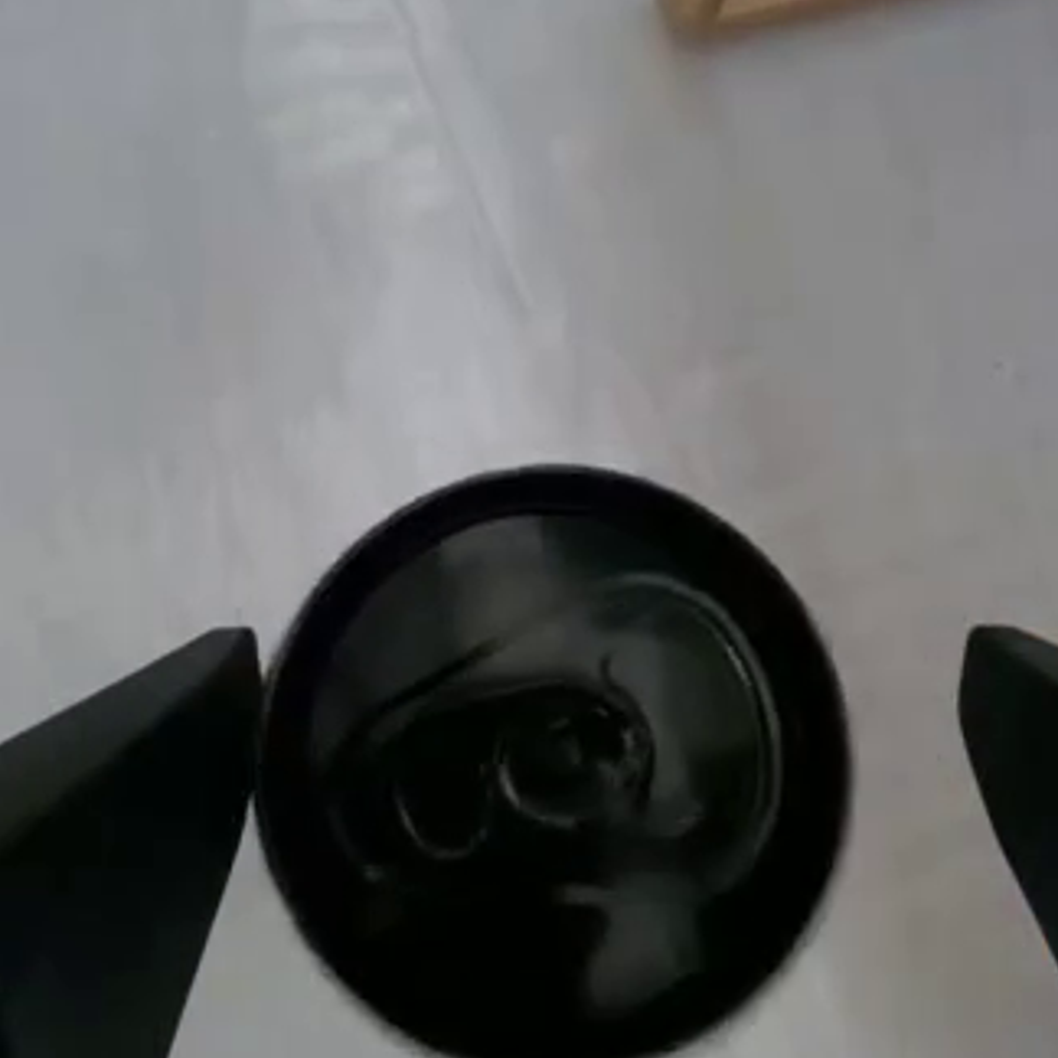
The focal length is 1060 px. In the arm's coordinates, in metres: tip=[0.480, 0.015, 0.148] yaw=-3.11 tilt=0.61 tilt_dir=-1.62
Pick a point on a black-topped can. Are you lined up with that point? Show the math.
Black-topped can: at (546, 769)
Spot straight below the gripper: (618, 697)
Gap right in the image: about -0.007 m
Gap up in the image: about -0.007 m
Image right, in the arm's axes = (cos(yaw), sin(yaw)) = (cos(-3.11), sin(-3.11)) = (-1.000, -0.032)
Image up, in the arm's axes = (-sin(yaw), cos(yaw)) = (0.032, -1.000)
Move = gap right * image right + gap up * image up = -0.007 * (-1.000, -0.032) + (-0.007) * (0.032, -1.000) = (0.007, 0.007) m
Target = tip + move = (0.480, 0.015) + (0.007, 0.007) = (0.487, 0.022) m
Length of the move = sqrt(0.007^2 + 0.007^2) = 0.010 m
Lined up (within 0.02 m)? 0.010 < 0.02, so yes
